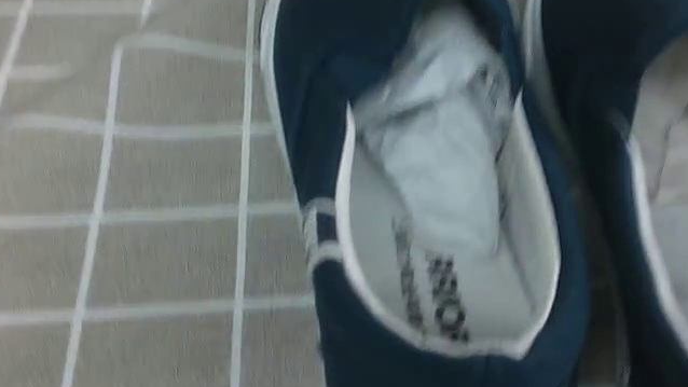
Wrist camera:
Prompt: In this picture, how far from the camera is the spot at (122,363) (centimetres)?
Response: about 29.6 centimetres

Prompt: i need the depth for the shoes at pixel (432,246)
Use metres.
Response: about 0.289 metres

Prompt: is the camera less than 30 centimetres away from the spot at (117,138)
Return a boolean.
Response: false

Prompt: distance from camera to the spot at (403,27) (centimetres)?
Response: about 28.4 centimetres

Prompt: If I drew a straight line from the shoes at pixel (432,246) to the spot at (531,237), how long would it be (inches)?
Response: about 1.5 inches

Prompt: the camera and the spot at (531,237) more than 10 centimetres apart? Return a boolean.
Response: true

